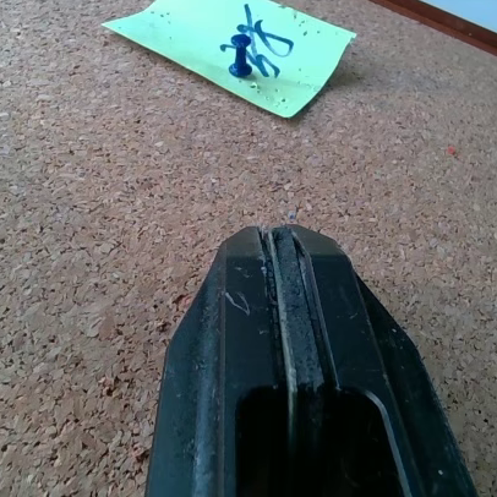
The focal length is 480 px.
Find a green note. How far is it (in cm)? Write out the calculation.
Location: (191, 22)
Edge pixels: (149, 7), (327, 78)
Size in pixels = sqrt((327 - 149)^2 + (78 - 7)^2) = 192 px
Physical size: about 7.4 cm
Distance from the camera = focal length * physical size / size in pixels = 480 * 7.4 / 192 = 18.5 cm
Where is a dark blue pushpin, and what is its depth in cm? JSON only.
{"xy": [240, 69], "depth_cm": 16.3}
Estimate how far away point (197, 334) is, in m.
0.07
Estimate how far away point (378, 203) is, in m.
0.14
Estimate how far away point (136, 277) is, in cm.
10.5
